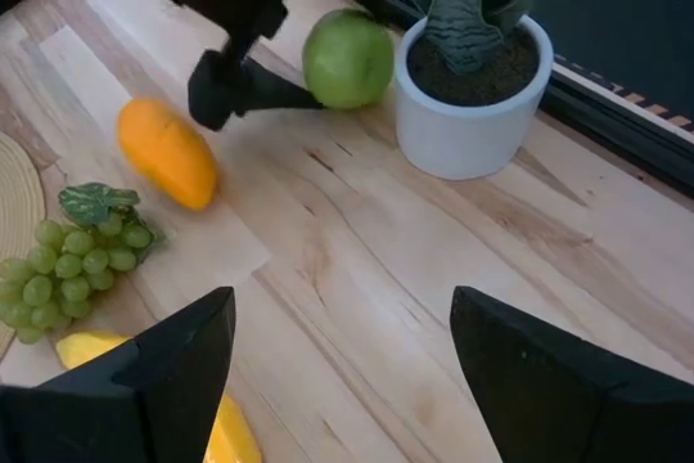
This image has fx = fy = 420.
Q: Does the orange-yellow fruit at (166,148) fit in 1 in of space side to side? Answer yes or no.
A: no
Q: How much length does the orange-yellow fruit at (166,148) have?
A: 4.0 in
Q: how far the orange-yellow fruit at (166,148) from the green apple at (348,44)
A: 6.1 in
